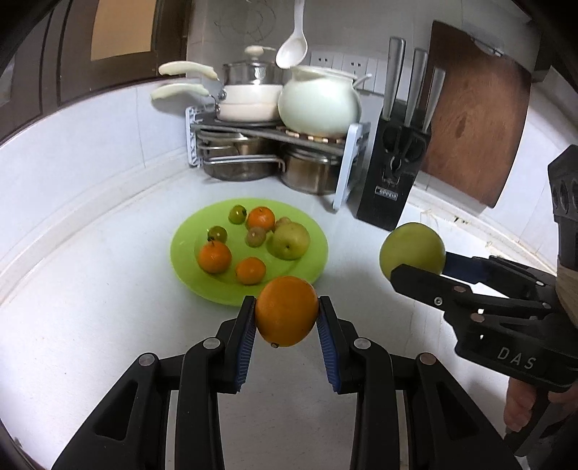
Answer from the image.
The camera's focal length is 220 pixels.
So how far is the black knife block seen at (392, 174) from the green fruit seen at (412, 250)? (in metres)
~0.263 metres

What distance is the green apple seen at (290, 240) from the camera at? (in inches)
It's about 10.9 inches away.

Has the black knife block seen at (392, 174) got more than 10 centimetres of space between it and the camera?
yep

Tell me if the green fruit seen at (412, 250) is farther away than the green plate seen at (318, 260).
nope

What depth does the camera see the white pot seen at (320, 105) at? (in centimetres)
30.6 centimetres or so.

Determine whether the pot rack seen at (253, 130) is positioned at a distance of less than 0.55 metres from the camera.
yep

